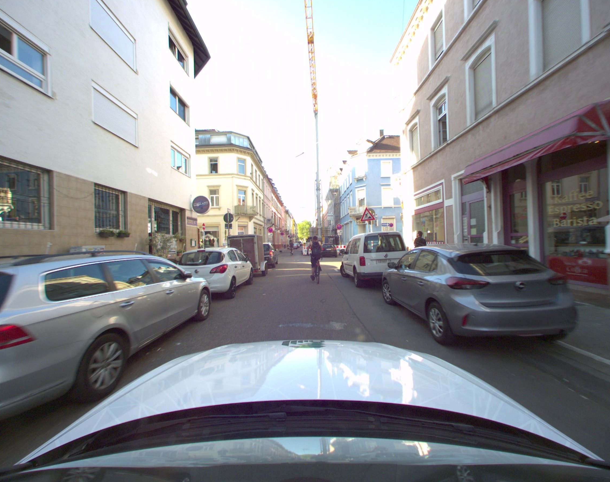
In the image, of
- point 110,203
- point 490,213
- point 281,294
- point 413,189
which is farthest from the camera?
point 413,189

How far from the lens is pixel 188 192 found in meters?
13.9

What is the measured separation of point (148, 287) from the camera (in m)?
3.59

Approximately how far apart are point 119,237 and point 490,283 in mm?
9997

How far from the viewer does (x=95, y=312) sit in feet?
8.67

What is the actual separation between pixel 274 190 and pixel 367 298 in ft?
151

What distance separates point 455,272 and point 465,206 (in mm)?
7402

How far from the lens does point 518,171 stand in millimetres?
8149

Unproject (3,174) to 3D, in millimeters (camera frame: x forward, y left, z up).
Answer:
(5452, 6464, 1403)

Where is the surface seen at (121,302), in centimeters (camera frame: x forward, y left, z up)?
(298, 213, -71)

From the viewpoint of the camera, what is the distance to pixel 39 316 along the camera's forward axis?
6.98 ft

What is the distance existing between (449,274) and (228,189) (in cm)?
2768

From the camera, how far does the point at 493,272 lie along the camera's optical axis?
358 centimetres

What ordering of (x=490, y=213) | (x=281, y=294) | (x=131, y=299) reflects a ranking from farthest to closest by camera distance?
(x=490, y=213) > (x=281, y=294) > (x=131, y=299)

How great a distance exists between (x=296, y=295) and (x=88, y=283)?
207 inches

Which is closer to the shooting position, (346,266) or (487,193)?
(487,193)

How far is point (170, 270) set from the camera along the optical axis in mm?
4555

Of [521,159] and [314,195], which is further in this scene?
[314,195]

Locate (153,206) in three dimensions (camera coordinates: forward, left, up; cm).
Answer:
(1105, 652, 148)

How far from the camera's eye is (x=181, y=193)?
1306 cm

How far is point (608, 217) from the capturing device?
497 cm

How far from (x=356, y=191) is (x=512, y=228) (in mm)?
22466

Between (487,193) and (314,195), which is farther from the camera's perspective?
(314,195)
